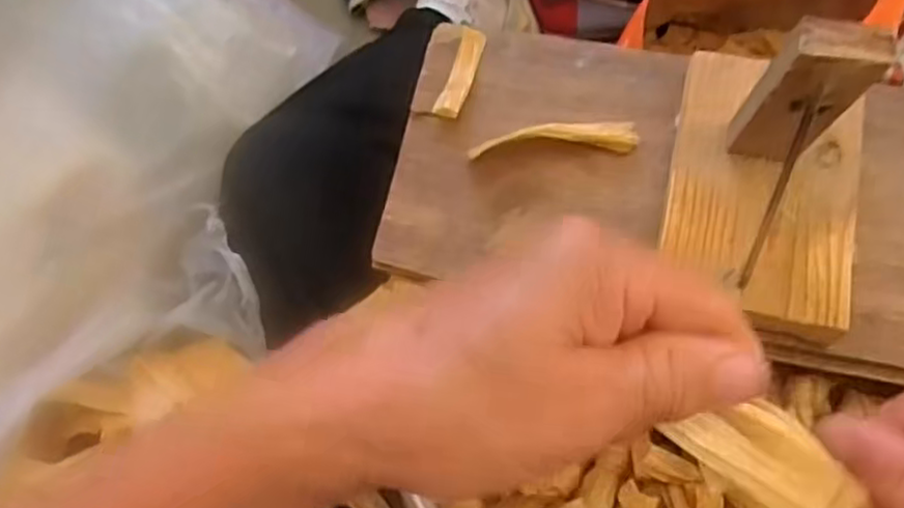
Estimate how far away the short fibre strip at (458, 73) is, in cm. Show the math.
Edges: (477, 30), (444, 118)
True size ≈ 5.3 cm
Size in pixels = √((477 − 444)² + (118 − 30)²) = 94 px
Focal length ≈ 740 px
Distance from the camera = focal length × true size / size in pixels = 740 × 5.3 / 94 = 41.7 cm
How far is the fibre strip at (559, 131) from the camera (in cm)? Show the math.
Edges: (469, 150), (639, 142)
True size ≈ 9.1 cm
Size in pixels = √((639 − 469)² + (150 − 142)²) = 170 px
Distance from the camera = focal length × true size / size in pixels = 740 × 9.1 / 170 = 39.6 cm
